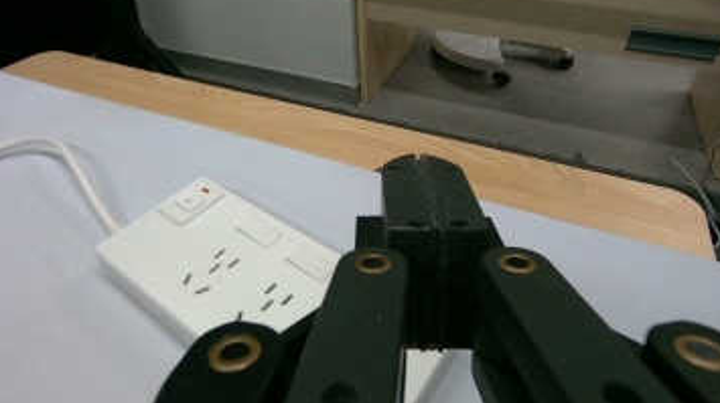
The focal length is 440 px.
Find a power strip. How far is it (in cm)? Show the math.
Position in the image: (216, 266)
Edge pixels: (175, 333), (250, 204)
Apparent size = sqrt((250 - 175)**2 + (333 - 204)**2) = 149 px
True size ~ 9.1 cm
Distance = focal length * true size / apparent size = 440 * 9.1 / 149 = 26.9 cm
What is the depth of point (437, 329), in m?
0.08
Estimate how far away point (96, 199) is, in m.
0.32
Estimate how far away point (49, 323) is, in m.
0.26
